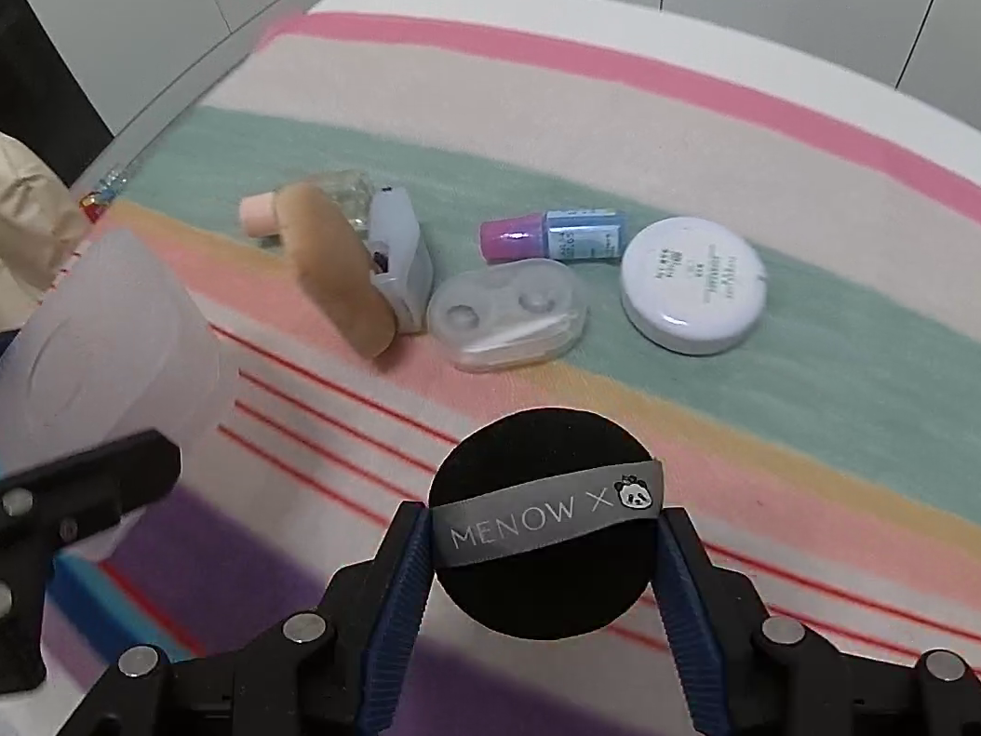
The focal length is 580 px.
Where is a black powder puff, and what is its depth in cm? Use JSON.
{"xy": [533, 578], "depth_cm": 11.1}
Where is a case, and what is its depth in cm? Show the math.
Location: (510, 321)
Endpoints: (429, 332), (584, 300)
Size in the image = √((584 − 429)² + (332 − 300)²) = 158 px
Actual size ≈ 5.7 cm
Depth = focal length × actual size ÷ size in the image = 580 × 5.7 ÷ 158 = 20.9 cm
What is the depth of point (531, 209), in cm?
24.2
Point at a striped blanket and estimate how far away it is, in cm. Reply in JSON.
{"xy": [858, 381], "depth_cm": 20.0}
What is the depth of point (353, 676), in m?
0.069
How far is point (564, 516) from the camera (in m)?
0.109
